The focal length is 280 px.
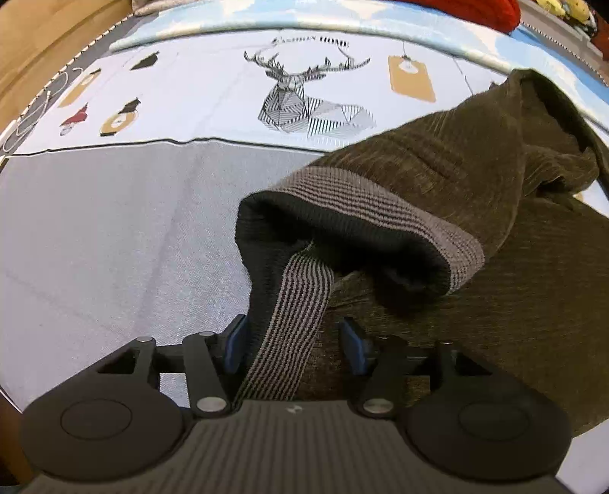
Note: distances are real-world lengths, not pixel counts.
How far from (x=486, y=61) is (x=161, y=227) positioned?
59.9cm

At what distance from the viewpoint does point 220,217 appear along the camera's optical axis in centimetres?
22.5

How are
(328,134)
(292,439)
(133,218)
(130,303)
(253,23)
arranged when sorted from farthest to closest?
(253,23), (328,134), (133,218), (130,303), (292,439)

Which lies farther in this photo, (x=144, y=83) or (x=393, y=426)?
(x=144, y=83)

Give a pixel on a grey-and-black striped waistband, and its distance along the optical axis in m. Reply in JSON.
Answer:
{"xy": [380, 212], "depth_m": 0.122}

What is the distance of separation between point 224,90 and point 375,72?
20.2cm

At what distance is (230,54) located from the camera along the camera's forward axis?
352 mm

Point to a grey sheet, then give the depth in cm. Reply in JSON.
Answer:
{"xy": [113, 247], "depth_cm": 21.9}

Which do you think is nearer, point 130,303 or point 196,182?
point 130,303

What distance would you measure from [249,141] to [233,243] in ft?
0.37

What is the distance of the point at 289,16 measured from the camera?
40.5cm

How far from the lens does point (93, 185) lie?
0.832 ft

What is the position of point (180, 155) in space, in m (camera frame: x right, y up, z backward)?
(-0.118, 0.101, -0.260)

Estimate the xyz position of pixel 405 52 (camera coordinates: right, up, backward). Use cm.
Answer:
(17.5, 32.6, -34.7)

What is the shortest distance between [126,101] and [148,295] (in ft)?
1.04

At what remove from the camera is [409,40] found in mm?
371

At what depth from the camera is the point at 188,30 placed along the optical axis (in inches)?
16.35

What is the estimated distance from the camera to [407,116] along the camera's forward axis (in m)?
0.28

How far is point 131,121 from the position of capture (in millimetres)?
295

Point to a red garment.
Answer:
(475, 11)
